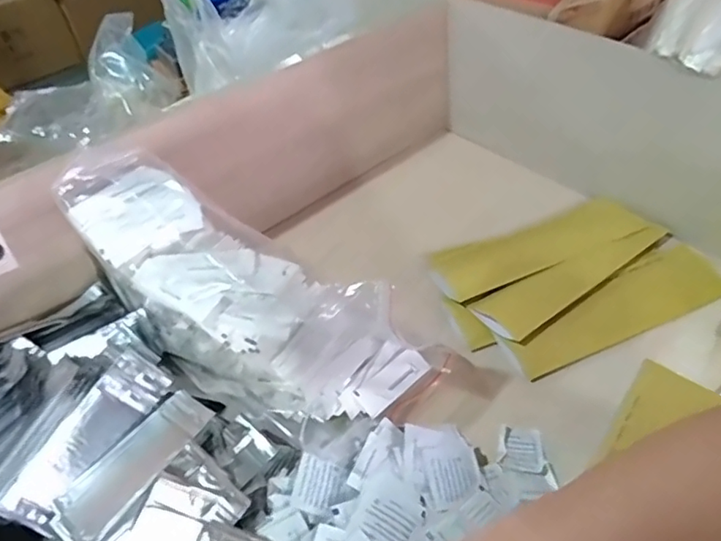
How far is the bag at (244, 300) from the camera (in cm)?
50.8
